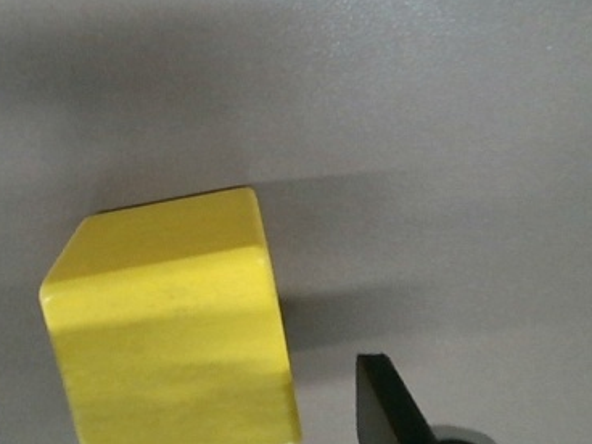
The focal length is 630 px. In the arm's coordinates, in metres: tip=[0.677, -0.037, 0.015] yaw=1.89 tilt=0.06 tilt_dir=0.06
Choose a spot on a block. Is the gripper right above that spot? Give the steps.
Block: pixel (177, 337)
Spot straight below the gripper: (173, 367)
Gap right in the picture ≈ 0.003 m
Gap up in the picture ≈ 0.022 m
Picture right, in the arm's axes = (cos(yaw), sin(yaw)) = (cos(1.89), sin(1.89)) = (-0.314, 0.949)
Picture up, in the arm's axes = (-sin(yaw), cos(yaw)) = (-0.949, -0.314)
Move = gap right * picture right + gap up * picture up = 0.003 * (-0.314, 0.949) + 0.022 * (-0.949, -0.314) = (-0.022, -0.004) m
Goal = tip + move = (0.677, -0.037) + (-0.022, -0.004) = (0.655, -0.041) m
Distance to move = sqrt((-0.022)^2 + (-0.004)^2) = 0.022 m
Lined up (within 0.02 m)? 0.022 >= 0.02, so no
